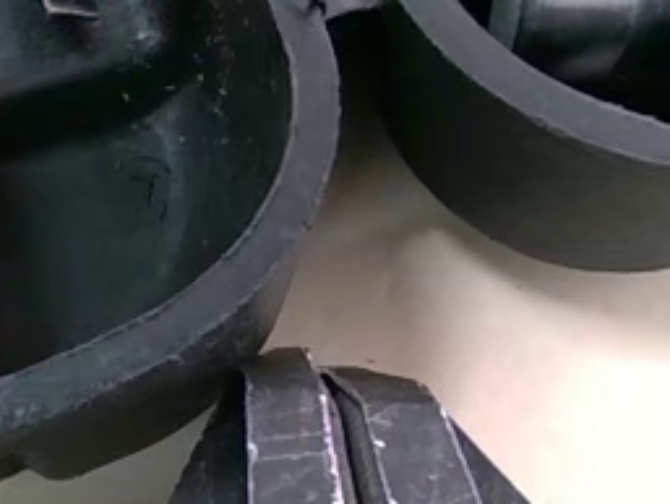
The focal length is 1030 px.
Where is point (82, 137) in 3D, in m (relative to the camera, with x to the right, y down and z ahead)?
(-0.029, -0.013, 0.117)

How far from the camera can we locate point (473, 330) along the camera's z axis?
11.6cm

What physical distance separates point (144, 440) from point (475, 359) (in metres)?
0.04

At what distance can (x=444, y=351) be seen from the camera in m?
0.12

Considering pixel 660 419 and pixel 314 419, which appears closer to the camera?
pixel 314 419

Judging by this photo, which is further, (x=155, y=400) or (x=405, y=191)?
(x=405, y=191)

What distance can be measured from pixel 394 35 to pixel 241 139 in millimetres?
19

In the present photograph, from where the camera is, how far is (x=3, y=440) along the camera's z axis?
7.0cm

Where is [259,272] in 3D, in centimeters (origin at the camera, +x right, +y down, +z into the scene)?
(-0.6, 0.2, 7.7)

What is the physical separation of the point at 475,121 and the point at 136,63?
3.7 cm

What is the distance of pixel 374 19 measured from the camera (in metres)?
0.10

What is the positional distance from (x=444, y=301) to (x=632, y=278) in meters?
0.02

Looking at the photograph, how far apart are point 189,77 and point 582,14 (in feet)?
0.13

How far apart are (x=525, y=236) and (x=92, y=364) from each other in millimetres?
58

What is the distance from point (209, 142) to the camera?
0.362ft

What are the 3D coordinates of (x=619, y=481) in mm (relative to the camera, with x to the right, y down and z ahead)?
(29, 24, 107)

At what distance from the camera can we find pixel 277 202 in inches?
3.20

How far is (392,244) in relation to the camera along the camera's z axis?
4.78 inches

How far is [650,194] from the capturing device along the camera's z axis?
100mm

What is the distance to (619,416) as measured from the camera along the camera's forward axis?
0.11 meters
